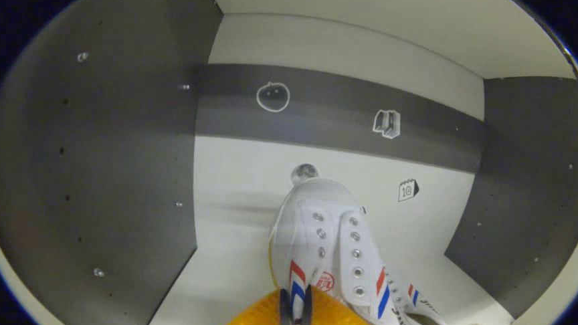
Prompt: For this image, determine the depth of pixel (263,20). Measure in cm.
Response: Roughly 25.1 centimeters.

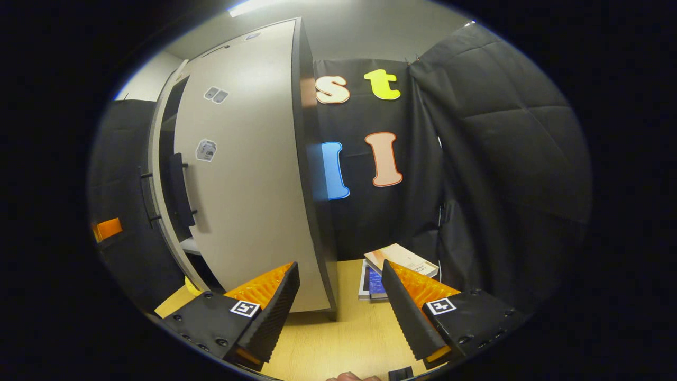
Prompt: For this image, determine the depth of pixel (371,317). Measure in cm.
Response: Roughly 39.8 centimeters.

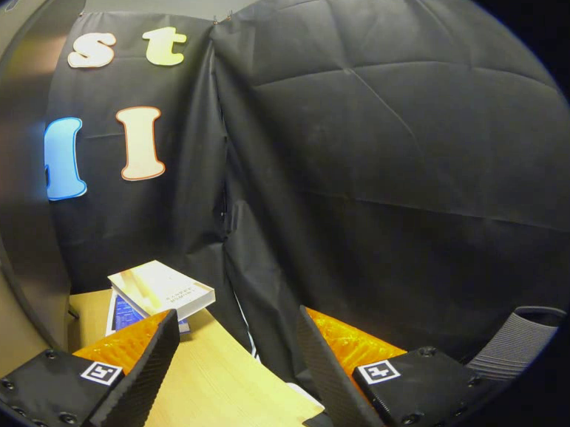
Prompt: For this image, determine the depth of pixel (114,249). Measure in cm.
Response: Roughly 62.1 centimeters.

